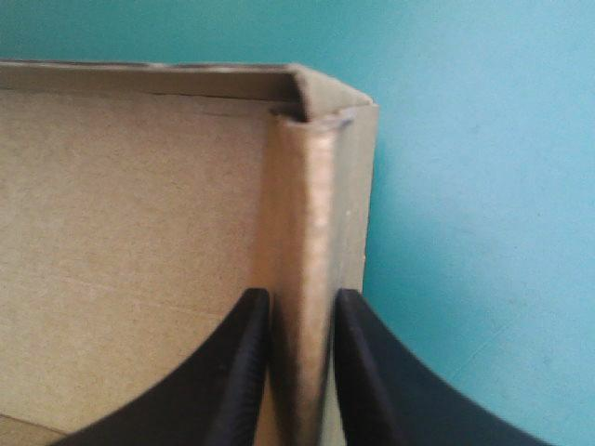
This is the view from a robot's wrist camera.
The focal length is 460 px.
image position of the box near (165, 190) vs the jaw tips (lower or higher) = higher
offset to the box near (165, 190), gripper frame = left: 6.0 centimetres, then up: 0.5 centimetres, then forward: 9.2 centimetres
